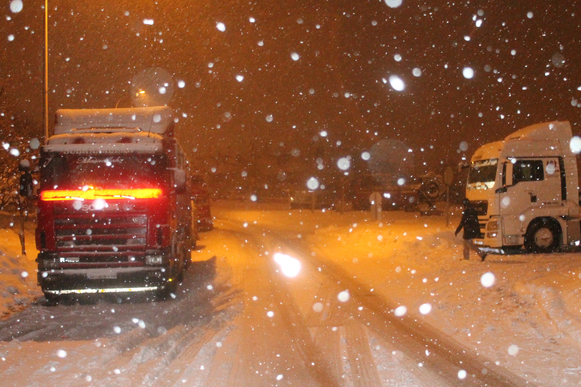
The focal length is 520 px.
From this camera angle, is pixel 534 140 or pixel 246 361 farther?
pixel 534 140

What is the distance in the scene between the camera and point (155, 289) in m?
10.7

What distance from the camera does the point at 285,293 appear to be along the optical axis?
444 inches

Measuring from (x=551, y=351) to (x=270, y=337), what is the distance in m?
3.85

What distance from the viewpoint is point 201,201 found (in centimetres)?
2878

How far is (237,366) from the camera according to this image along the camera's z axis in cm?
637

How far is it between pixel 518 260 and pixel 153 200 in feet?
31.8

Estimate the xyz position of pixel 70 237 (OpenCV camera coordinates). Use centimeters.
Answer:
(-419, 85, 999)

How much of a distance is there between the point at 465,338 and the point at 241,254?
12187 mm

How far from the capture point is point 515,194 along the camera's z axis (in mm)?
15355

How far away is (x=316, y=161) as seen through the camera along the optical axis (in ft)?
210

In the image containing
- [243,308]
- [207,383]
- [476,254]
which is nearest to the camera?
[207,383]

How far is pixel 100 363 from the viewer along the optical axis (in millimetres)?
6432

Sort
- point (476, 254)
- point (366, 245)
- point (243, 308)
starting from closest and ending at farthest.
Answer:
1. point (243, 308)
2. point (476, 254)
3. point (366, 245)

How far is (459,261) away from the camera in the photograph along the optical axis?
45.7 feet

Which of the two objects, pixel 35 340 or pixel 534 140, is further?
pixel 534 140

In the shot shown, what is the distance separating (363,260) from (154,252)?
8149 millimetres

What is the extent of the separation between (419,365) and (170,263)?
5813 mm

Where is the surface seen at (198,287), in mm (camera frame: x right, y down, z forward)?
(-2159, 2219, 12281)

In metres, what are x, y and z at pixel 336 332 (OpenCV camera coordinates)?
(0.70, 2.14, 8.02)

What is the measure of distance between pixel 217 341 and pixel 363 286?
5.31 metres

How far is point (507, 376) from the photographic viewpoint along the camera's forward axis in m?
5.96
